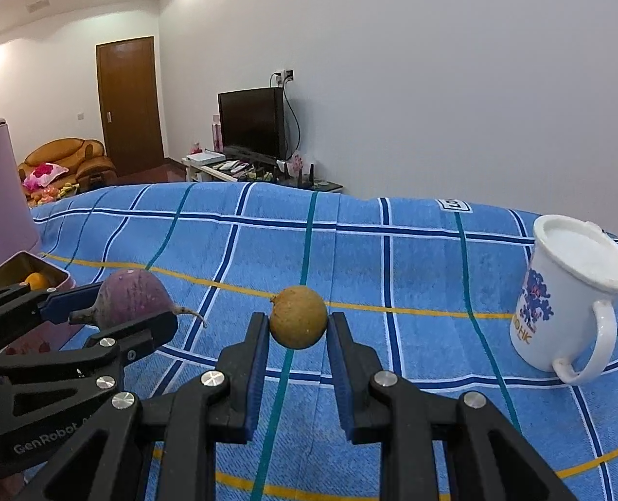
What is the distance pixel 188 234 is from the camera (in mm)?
302

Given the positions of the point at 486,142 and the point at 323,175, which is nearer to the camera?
the point at 486,142

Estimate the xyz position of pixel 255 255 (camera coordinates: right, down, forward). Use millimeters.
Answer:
(-52, 5, 284)

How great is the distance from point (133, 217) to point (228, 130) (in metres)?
1.94

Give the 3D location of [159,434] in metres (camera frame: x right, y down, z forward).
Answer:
(-0.039, 0.050, 0.061)

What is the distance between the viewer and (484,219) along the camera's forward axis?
0.27 m

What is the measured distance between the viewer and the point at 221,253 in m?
0.29

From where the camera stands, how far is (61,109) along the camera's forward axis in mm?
2626

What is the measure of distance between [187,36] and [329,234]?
3.35 metres

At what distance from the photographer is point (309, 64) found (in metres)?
1.42

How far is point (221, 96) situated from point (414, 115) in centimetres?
147.3

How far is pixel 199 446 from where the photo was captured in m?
0.05

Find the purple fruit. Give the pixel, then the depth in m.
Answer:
[134, 294], 0.135 m

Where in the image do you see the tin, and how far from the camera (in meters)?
[49, 272], 0.229 meters

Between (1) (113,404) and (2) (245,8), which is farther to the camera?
(2) (245,8)

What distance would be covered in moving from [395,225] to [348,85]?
129.6cm

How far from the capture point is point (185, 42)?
247.9cm

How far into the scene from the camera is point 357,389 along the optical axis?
0.08 metres

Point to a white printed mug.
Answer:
[569,294]

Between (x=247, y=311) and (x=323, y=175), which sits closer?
(x=247, y=311)

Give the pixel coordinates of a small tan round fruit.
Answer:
[298,317]
